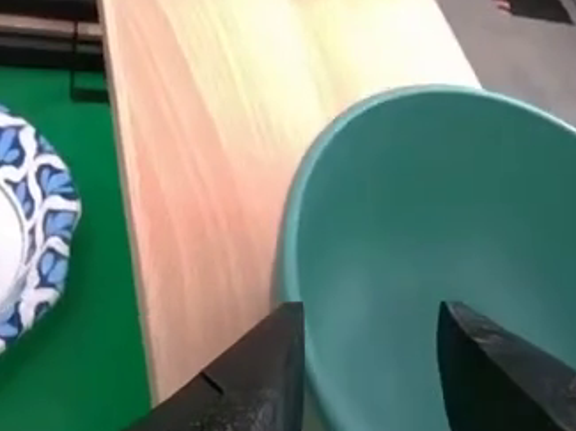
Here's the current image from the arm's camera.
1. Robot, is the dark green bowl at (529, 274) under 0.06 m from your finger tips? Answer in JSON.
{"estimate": false}
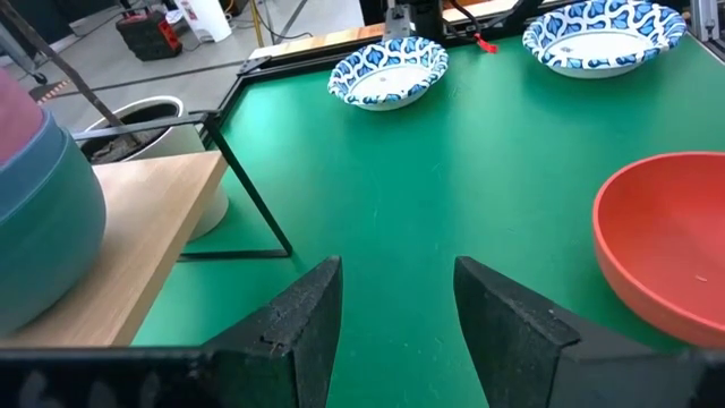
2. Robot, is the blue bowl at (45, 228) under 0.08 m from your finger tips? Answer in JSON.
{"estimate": false}
